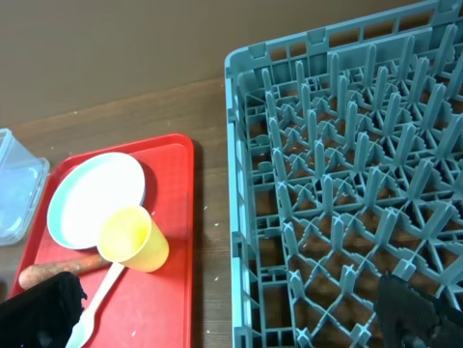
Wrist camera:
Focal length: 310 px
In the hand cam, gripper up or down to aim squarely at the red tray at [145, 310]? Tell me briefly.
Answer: Down.
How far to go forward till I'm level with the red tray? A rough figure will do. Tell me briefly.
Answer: 23 cm forward.
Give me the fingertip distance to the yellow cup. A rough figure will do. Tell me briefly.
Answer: approx 35 cm
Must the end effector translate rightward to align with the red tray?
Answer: No.
